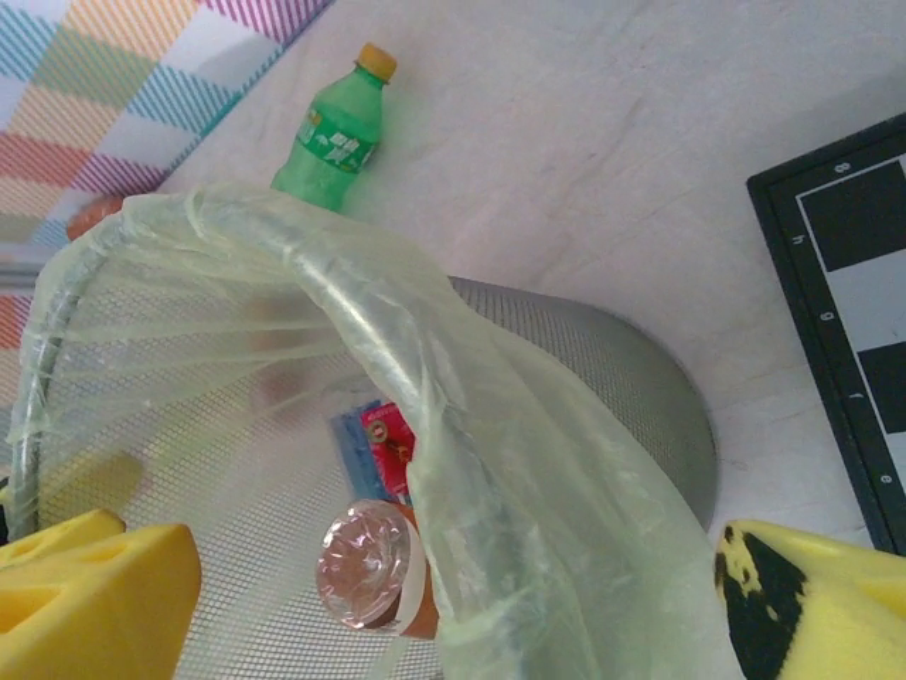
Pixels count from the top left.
The green bottle — how much sideways and how much up or down to line up? Give it in cm. Reply in plain English.
Answer: Adjust 9.1 cm left and 2.4 cm up.
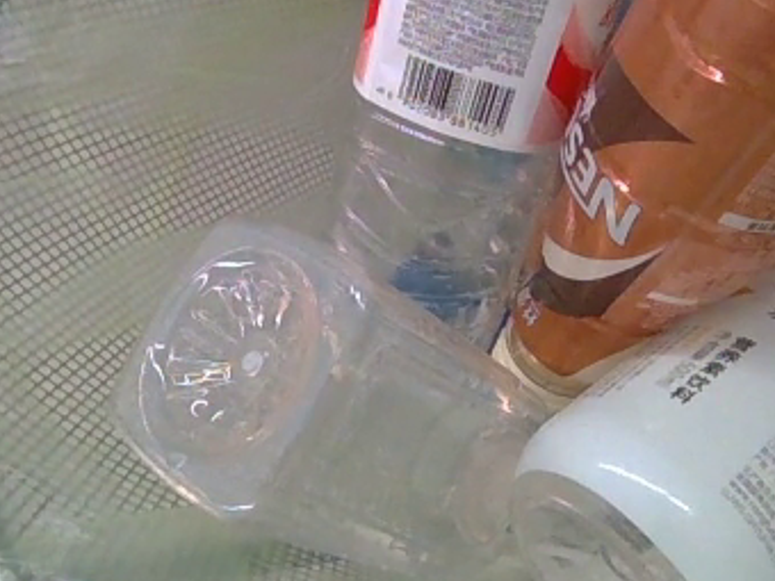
The brown bottle at (751, 92) — how much sideways and how much up or down to line up? Give it in cm. Reply in plain English.
Answer: Adjust 7.6 cm right and 1.8 cm up.
